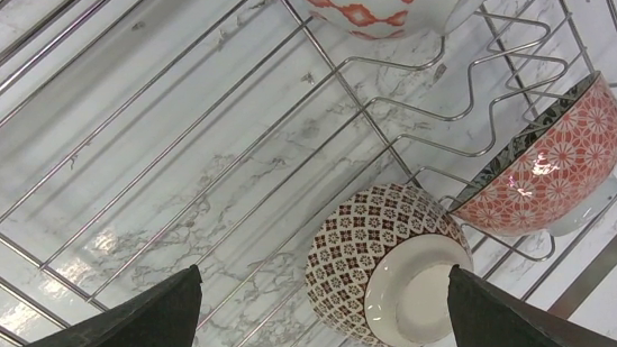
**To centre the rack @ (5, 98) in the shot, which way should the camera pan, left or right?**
Left

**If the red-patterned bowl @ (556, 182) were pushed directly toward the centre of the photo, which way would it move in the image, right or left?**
Left

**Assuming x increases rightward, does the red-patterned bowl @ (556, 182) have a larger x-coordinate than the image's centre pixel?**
Yes

